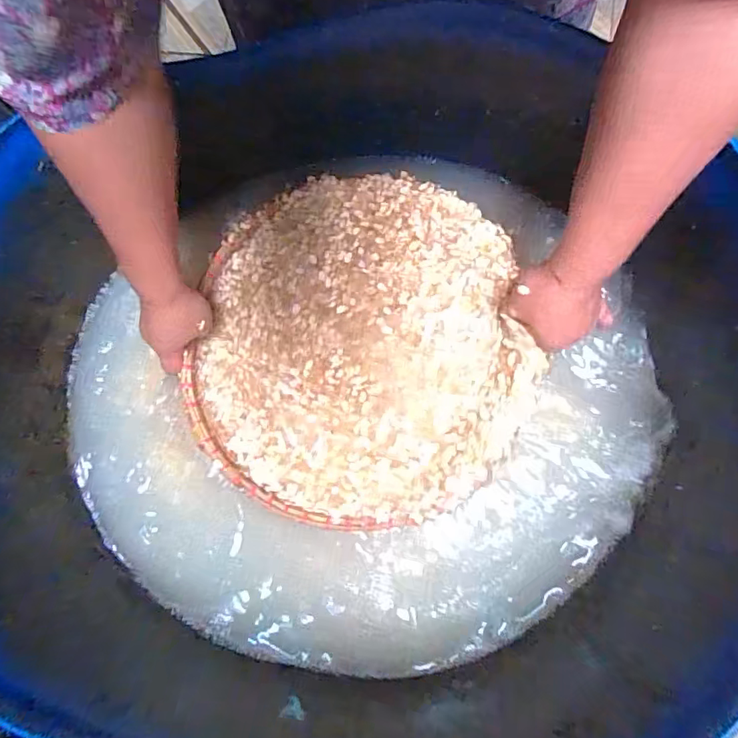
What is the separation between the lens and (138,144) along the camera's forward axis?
325mm

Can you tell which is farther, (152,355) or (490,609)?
(152,355)

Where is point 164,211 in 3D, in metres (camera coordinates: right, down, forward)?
(-0.160, -0.125, 0.371)

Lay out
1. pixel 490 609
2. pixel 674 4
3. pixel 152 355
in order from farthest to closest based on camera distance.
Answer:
pixel 152 355 > pixel 490 609 > pixel 674 4

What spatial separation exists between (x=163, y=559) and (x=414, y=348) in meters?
0.332

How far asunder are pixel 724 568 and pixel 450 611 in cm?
23.2

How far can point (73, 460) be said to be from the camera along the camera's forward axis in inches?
20.86

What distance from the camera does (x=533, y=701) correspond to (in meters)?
0.392

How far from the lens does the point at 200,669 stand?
47.0 centimetres

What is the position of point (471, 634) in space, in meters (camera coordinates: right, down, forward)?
(0.094, 0.242, 0.487)

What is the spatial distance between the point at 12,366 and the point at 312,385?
29.3 cm

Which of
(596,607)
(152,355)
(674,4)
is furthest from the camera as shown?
(152,355)

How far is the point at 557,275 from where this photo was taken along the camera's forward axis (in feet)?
1.232

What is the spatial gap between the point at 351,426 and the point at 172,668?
0.856 ft

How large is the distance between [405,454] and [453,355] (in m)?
0.107

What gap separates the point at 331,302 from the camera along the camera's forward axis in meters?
0.510

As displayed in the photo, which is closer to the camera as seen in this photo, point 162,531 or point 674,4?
point 674,4

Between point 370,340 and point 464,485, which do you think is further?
point 370,340

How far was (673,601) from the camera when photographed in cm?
37.5

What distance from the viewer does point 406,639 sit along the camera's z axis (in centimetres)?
48.4

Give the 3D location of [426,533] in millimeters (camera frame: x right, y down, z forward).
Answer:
(56, 157, 502)

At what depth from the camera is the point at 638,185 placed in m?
0.303

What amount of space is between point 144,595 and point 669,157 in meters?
0.571
